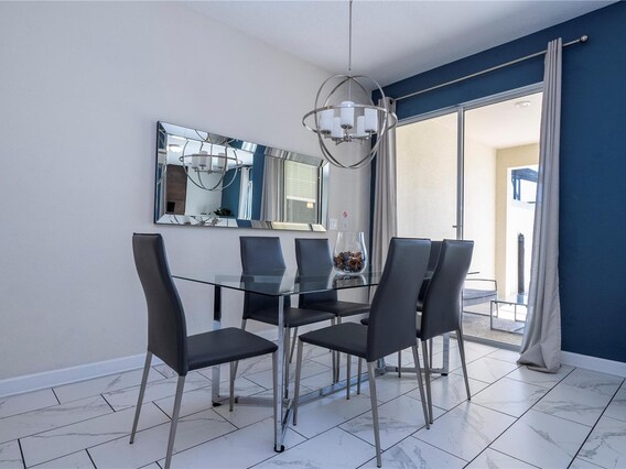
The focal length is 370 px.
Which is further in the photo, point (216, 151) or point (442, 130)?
point (442, 130)

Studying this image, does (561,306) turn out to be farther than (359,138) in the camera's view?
Yes

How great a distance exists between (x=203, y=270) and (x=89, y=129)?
4.12 feet

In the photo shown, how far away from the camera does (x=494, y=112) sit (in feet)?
11.7

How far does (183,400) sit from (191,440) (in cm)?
45

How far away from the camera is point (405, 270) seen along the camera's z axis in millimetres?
1673

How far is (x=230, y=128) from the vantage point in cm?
316

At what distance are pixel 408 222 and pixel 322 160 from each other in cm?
125

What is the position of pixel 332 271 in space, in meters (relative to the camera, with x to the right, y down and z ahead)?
(0.14, 0.26, 2.62)

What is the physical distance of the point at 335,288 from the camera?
181 centimetres

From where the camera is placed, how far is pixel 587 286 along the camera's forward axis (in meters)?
2.81

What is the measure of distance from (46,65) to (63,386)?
1.99 m

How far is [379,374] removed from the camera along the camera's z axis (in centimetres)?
259

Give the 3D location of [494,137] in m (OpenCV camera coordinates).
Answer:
(1.87, -1.01, 3.78)

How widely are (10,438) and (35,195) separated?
4.35ft

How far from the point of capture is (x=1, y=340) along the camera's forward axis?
2148 mm

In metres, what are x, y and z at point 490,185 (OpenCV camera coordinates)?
(1.87, -0.52, 3.84)

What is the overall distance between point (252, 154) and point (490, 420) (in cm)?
262

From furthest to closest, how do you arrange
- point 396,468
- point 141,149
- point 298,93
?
point 298,93 > point 141,149 > point 396,468

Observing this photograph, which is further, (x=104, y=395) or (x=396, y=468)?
(x=104, y=395)

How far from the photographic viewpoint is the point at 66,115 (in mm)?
2356

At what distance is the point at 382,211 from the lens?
4.17 meters

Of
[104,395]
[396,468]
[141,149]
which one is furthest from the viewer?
[141,149]
